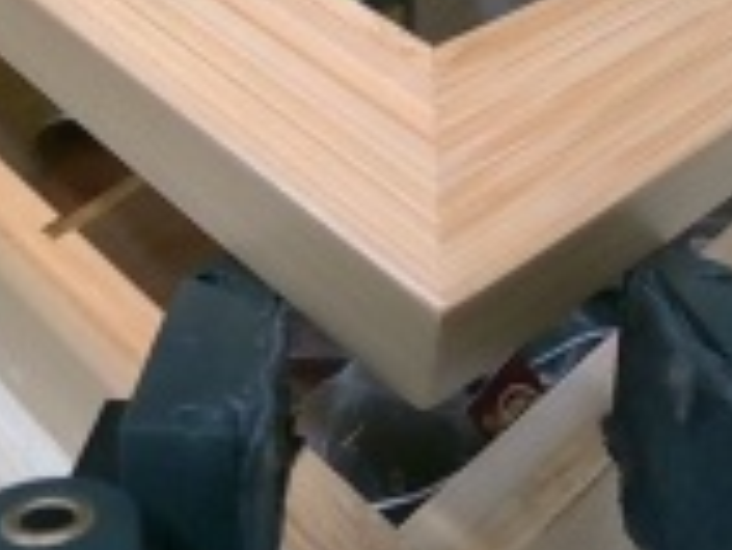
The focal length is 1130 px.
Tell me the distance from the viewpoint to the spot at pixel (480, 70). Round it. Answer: Maybe 10cm.
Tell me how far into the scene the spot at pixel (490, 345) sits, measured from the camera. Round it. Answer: It's about 9cm away.
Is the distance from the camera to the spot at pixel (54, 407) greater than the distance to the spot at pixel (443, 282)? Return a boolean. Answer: True
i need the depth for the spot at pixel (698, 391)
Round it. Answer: About 8cm.
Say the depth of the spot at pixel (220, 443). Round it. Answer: Maybe 7cm.
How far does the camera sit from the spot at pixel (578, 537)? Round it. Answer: I'd estimate 13cm.
